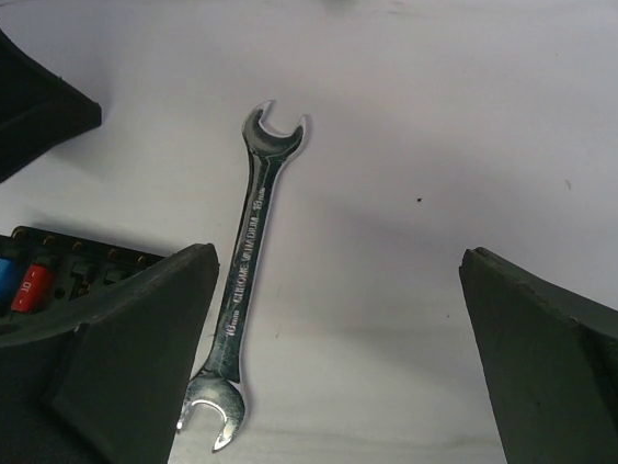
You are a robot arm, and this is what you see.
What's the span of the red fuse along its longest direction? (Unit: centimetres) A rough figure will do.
The length of the red fuse is about 2 cm.
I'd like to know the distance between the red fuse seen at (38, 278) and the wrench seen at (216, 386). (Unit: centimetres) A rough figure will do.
The distance separating the red fuse seen at (38, 278) and the wrench seen at (216, 386) is roughly 9 cm.
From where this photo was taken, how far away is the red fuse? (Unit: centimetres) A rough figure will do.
In camera coordinates, the red fuse has a depth of 18 cm.
